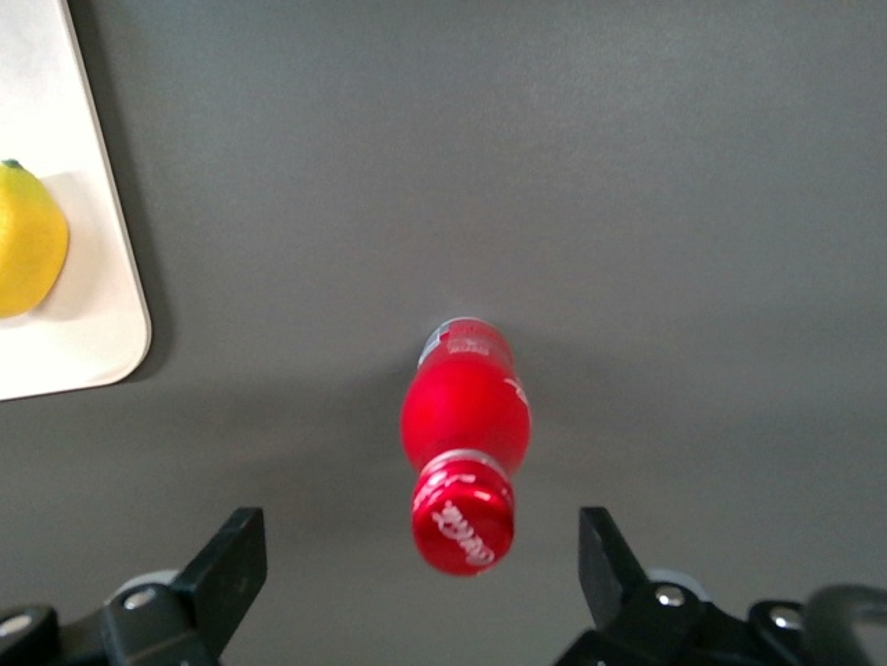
Along the approach axis only, how far from the fingertips to the glossy red coke bottle @ (466,412)? Tell me briefly. Looks like 26 millimetres.
Is the gripper pointing at the glossy red coke bottle @ (466,412) tightly enough, meaning within 10 millimetres? No
